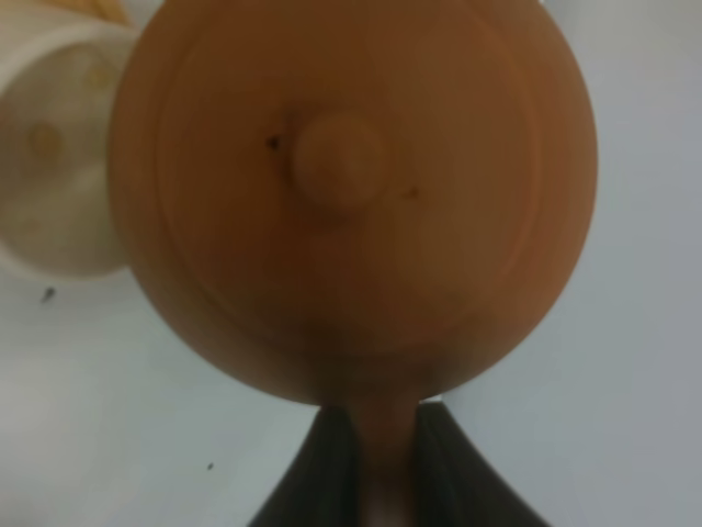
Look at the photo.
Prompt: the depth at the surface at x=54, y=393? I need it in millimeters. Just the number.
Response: 216

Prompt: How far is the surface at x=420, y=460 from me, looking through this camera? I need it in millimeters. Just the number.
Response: 99

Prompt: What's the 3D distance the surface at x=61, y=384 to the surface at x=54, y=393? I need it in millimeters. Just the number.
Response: 3

